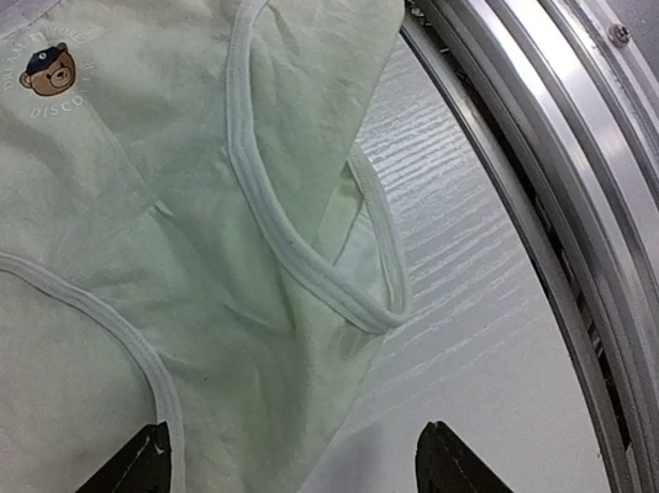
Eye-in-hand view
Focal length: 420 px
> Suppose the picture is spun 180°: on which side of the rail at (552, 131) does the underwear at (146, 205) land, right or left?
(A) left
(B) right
B
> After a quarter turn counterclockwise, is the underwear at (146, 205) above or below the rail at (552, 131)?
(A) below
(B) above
A
